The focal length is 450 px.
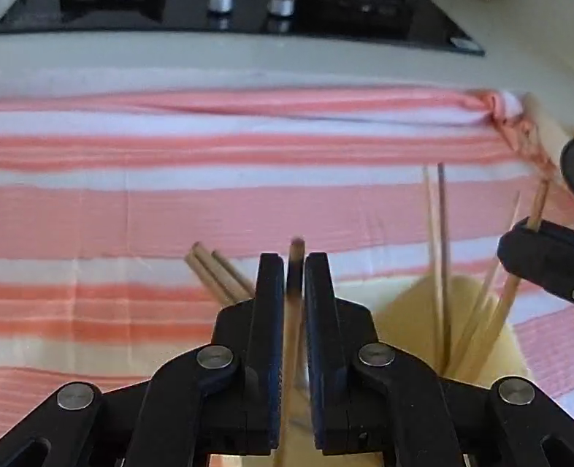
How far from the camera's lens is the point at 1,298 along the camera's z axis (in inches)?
12.58

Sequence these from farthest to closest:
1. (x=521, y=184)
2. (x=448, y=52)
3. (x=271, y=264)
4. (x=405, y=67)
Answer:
(x=448, y=52) > (x=405, y=67) > (x=521, y=184) > (x=271, y=264)

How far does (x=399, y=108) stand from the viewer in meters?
0.533

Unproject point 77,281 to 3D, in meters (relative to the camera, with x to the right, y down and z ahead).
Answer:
(-0.172, 0.045, 0.345)

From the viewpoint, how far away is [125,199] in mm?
411

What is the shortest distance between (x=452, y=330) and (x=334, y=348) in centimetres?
20.1

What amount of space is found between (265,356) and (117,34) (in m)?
0.546

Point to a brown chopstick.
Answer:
(291, 363)

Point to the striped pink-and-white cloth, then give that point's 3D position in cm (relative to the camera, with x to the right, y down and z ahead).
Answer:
[74,195], at (-20.5, -3.0, 40.2)

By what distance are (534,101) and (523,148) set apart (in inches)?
3.21

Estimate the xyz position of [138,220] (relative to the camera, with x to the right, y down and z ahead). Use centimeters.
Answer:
(-13.5, -0.9, 39.7)

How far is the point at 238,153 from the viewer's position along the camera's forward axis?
47.3 cm

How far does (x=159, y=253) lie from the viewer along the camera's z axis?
379mm

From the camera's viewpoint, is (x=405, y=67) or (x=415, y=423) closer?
(x=415, y=423)

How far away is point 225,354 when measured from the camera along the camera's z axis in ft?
0.279

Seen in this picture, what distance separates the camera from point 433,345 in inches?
10.40

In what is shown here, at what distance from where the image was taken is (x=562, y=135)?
525 millimetres

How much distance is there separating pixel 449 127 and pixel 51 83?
509mm

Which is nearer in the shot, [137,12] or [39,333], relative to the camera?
[39,333]
